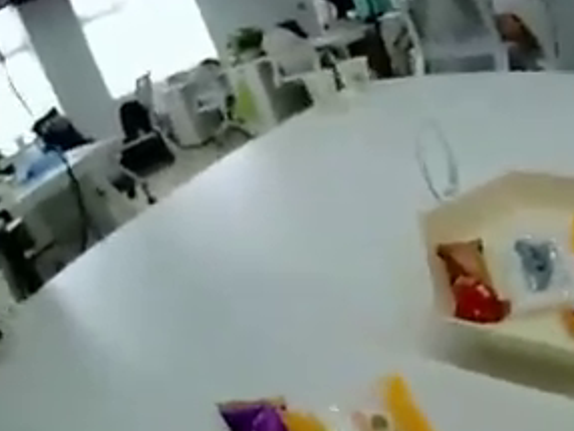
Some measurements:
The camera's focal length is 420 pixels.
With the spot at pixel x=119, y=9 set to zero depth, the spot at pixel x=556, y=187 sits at -4024 millimeters.
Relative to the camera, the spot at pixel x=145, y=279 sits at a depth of 425 millimeters.
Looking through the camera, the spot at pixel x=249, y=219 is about 460 millimeters away.
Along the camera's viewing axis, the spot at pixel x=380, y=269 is 309 millimeters out.
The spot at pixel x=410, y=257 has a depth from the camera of 309 millimeters.
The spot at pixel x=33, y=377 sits 342 millimeters from the camera.
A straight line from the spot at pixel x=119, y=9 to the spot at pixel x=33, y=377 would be 5059 millimeters long.
